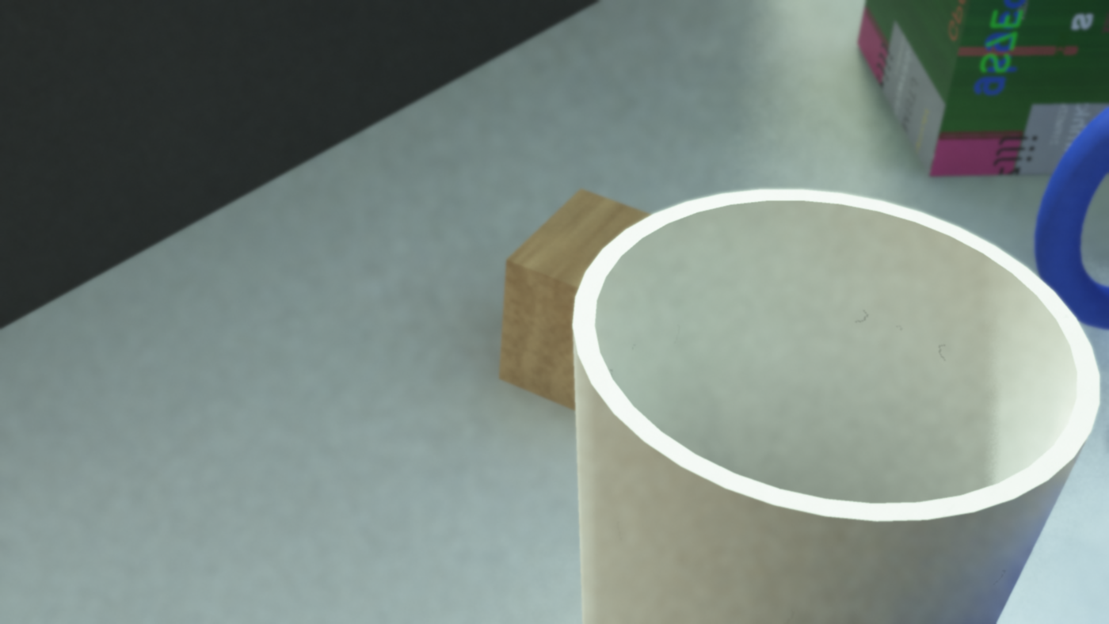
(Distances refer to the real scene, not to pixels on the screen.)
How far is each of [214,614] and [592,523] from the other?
0.394 ft

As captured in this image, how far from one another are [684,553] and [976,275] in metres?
0.068

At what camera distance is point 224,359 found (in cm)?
40.2

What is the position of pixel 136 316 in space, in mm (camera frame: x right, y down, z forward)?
(-99, 1, 413)

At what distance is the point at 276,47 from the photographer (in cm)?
44.0

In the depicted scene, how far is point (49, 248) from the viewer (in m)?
0.407

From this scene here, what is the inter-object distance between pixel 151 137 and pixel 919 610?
0.251 m

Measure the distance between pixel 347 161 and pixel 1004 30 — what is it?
17.7 cm

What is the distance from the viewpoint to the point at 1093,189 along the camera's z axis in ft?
1.226

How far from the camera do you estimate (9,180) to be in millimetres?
388

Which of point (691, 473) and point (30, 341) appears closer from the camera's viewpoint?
point (691, 473)

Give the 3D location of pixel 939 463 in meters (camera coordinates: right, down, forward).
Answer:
(0.061, 0.024, 0.279)

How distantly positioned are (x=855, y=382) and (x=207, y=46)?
204 millimetres

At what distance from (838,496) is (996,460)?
37 millimetres

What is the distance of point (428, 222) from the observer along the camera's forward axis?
1.479 feet

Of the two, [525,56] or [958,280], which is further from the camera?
[525,56]

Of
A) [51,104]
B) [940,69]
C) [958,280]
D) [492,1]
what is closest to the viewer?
[958,280]

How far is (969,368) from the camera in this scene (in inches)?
10.59

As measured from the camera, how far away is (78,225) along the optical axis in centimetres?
41.1

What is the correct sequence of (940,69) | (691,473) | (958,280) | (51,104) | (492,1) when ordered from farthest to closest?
(492,1) → (940,69) → (51,104) → (958,280) → (691,473)

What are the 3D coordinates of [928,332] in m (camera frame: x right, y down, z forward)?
(0.058, 0.003, 0.273)

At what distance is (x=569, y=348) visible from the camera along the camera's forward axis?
1.269 feet
